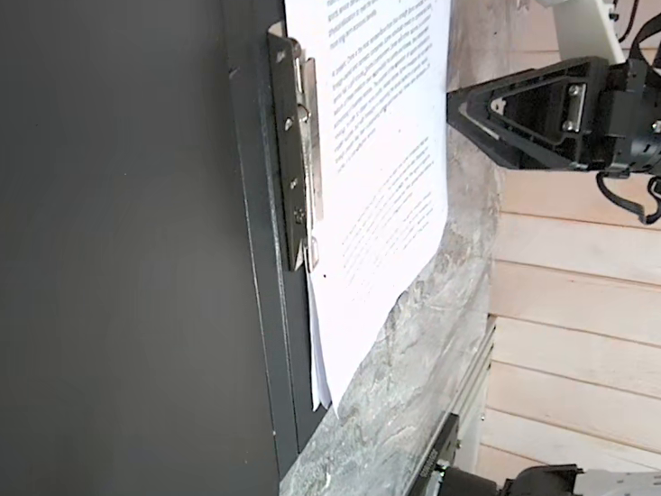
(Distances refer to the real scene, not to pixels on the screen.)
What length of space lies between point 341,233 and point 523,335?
65.7 cm

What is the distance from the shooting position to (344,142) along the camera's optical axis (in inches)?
12.12

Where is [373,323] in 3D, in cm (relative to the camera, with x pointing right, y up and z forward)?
(2.5, -4.8, 40.4)

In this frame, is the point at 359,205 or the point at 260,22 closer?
the point at 260,22

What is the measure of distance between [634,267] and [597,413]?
0.209 m

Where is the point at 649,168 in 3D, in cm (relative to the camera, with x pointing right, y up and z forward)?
(22.1, 5.0, 47.6)

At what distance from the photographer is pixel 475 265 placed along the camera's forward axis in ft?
2.313

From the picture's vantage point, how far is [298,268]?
0.272 meters

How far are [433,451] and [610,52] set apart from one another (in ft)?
1.277

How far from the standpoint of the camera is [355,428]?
410 mm

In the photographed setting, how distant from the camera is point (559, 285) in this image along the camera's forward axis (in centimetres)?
86.8

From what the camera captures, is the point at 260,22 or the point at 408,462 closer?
the point at 260,22

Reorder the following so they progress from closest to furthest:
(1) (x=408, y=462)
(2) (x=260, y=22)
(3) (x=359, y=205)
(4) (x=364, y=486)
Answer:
(2) (x=260, y=22), (3) (x=359, y=205), (4) (x=364, y=486), (1) (x=408, y=462)

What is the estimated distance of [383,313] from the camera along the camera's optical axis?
423mm

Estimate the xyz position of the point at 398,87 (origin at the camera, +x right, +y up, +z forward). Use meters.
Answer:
(0.035, 0.086, 0.370)

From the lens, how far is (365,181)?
0.345 metres

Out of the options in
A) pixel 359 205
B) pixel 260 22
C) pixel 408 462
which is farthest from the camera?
pixel 408 462

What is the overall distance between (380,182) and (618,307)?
0.600m

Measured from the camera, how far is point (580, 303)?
0.865 metres

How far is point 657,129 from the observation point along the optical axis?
0.463m

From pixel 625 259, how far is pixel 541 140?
45.9 centimetres

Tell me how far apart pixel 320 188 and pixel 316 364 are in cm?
9.0

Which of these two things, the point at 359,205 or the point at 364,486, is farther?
the point at 364,486
